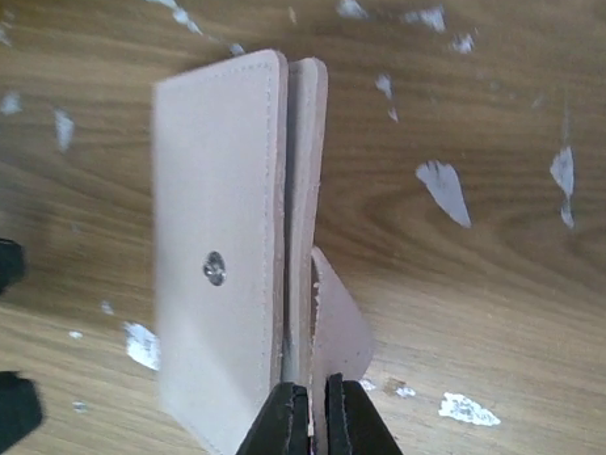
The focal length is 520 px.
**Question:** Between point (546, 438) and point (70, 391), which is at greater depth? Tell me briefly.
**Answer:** It would be point (70, 391).

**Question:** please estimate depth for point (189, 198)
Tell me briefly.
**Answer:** I'd estimate 140 millimeters.

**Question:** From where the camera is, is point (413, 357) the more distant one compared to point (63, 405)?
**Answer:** No

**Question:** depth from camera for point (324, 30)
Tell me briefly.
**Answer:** Roughly 161 millimeters from the viewpoint.

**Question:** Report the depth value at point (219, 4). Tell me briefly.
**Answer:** Depth: 169 millimeters.

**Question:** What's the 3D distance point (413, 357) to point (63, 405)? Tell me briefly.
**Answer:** I get 136 millimeters.

